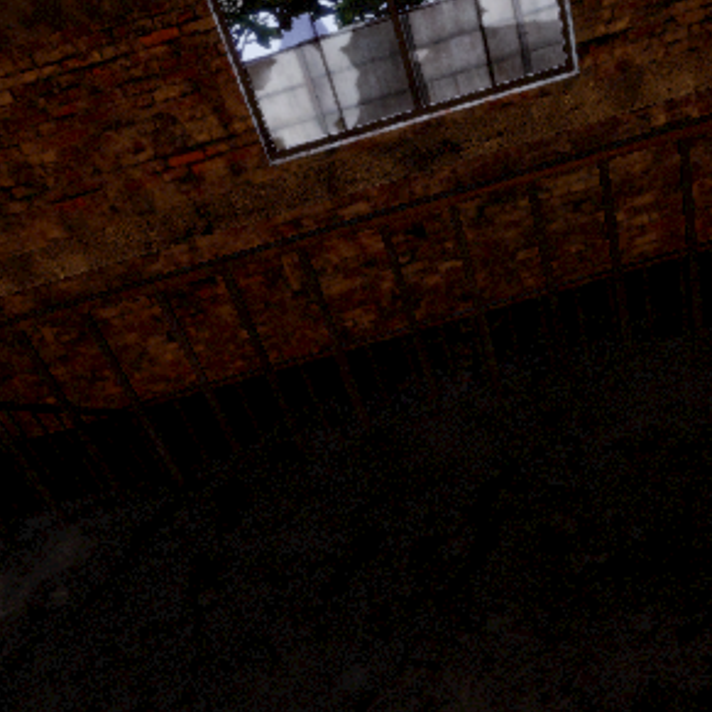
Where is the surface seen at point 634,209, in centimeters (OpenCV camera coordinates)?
(250, -128, 686)

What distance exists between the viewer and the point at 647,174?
672 centimetres

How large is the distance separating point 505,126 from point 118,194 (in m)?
3.23

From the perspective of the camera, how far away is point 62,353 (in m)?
7.55

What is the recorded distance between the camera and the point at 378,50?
21711 millimetres

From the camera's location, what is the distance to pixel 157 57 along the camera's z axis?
6.36m

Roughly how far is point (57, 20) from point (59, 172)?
85.8 inches

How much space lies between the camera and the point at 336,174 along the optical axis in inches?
266

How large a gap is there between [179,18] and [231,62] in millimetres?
447

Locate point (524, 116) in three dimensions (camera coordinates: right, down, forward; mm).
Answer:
(1420, -1934, 6510)

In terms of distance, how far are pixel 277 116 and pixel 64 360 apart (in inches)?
637

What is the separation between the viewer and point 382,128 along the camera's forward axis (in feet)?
21.9

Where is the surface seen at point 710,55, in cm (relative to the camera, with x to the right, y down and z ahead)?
(288, -239, 627)

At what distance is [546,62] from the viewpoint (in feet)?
71.4

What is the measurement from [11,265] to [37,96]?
1.46 meters

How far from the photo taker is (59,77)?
6437 millimetres

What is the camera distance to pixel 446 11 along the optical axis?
21235mm
